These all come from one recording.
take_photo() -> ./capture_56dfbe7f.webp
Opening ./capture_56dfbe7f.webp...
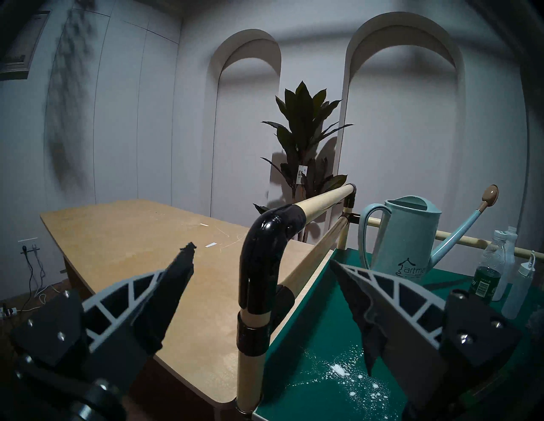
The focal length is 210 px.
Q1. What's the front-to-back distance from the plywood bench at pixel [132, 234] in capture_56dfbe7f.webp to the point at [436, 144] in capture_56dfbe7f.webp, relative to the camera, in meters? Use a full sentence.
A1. How much farther the point at [436, 144] in capture_56dfbe7f.webp is than the plywood bench at pixel [132, 234] in capture_56dfbe7f.webp from the camera: 0.56 m.

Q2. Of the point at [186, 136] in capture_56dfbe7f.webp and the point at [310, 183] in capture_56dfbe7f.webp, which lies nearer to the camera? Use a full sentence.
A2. In the depth comparison of the point at [186, 136] in capture_56dfbe7f.webp and the point at [310, 183] in capture_56dfbe7f.webp, the closer one is the point at [310, 183] in capture_56dfbe7f.webp.

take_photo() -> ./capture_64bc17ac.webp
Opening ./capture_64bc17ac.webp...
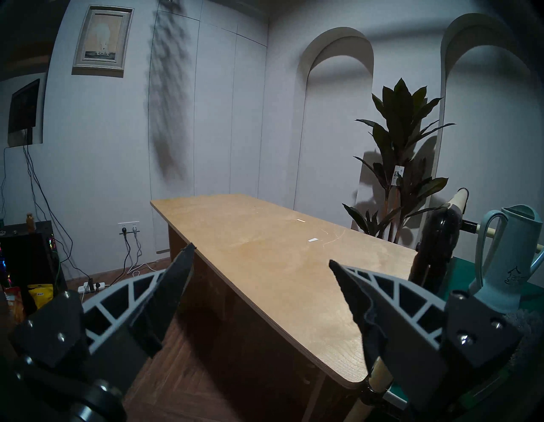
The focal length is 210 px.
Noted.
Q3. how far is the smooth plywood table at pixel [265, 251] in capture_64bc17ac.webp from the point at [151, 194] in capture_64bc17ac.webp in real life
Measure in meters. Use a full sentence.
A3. A straight line from the point at [151, 194] in capture_64bc17ac.webp to the smooth plywood table at pixel [265, 251] in capture_64bc17ac.webp would be 1.56 m long.

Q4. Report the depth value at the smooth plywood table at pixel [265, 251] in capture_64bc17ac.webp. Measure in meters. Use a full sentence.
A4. The smooth plywood table at pixel [265, 251] in capture_64bc17ac.webp sits 0.62 m from the camera.

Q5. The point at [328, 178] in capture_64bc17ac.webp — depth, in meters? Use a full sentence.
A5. The point at [328, 178] in capture_64bc17ac.webp is at a depth of 2.01 m.

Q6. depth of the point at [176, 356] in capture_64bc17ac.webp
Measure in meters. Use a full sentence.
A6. The distance from the camera to the point at [176, 356] in capture_64bc17ac.webp is 0.99 m.

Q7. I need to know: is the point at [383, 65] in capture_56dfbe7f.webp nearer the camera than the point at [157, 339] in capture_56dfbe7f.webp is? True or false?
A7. False

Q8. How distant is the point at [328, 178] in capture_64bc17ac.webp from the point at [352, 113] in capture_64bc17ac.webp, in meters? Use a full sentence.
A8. The estimated distance from the point at [328, 178] in capture_64bc17ac.webp to the point at [352, 113] in capture_64bc17ac.webp is 0.62 m.

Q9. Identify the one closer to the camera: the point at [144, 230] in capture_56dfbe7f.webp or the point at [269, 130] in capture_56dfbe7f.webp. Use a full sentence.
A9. Looking at the point at [144, 230] in capture_56dfbe7f.webp and the point at [269, 130] in capture_56dfbe7f.webp, the camera sits closer to the point at [144, 230] in capture_56dfbe7f.webp.

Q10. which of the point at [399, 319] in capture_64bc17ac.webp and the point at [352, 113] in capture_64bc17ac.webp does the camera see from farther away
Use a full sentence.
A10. Measured from the camera, the farther of the point at [399, 319] in capture_64bc17ac.webp and the point at [352, 113] in capture_64bc17ac.webp is the point at [352, 113] in capture_64bc17ac.webp.

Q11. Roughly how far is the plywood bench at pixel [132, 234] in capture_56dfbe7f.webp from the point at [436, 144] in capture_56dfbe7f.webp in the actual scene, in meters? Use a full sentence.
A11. The real-world distance between the plywood bench at pixel [132, 234] in capture_56dfbe7f.webp and the point at [436, 144] in capture_56dfbe7f.webp is approximately 1.82 m.

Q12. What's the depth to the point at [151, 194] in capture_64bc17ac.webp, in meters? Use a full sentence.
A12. The z-distance from the camera to the point at [151, 194] in capture_64bc17ac.webp is 1.76 m.

